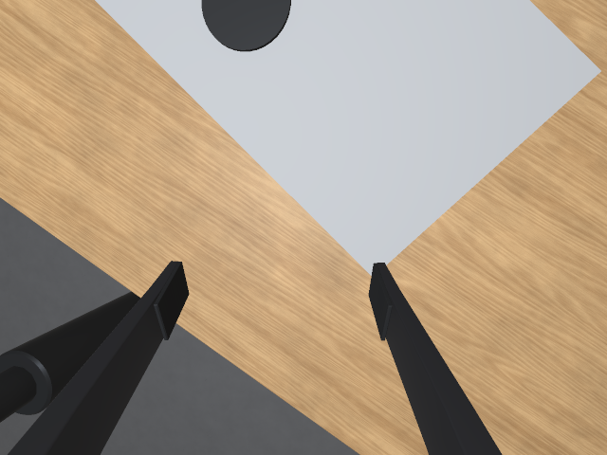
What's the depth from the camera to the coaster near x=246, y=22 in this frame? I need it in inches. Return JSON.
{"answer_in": 12.2}
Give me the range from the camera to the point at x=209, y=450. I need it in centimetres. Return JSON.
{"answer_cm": 115.5}
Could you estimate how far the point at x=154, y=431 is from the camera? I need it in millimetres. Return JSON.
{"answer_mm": 1179}
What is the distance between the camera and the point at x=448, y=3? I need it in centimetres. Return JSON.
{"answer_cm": 28.7}
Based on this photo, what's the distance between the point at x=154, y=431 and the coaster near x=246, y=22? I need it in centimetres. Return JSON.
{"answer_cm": 141.8}
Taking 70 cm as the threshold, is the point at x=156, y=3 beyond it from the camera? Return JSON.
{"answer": false}
